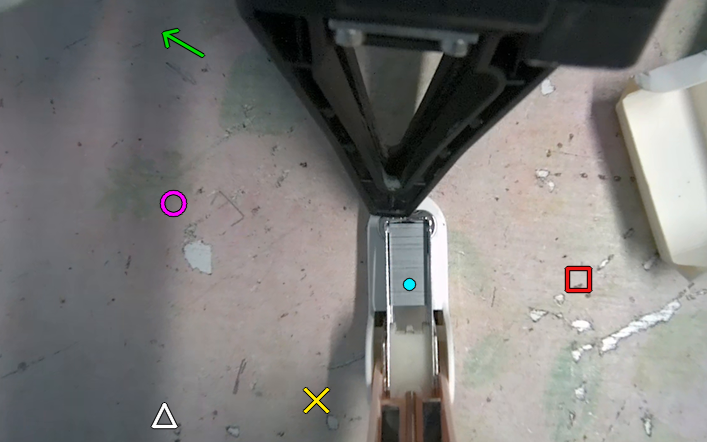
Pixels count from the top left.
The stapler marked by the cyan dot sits 14.3 cm from the camera.
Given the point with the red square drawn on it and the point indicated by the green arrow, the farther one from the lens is the point indicated by the green arrow.
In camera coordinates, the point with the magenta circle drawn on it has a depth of 16.3 cm.
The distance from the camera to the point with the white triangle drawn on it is 16.1 cm.
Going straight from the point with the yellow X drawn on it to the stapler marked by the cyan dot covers 5.2 cm.
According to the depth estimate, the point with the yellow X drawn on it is 15.3 cm from the camera.
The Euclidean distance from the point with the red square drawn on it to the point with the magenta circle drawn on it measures 14.7 cm.
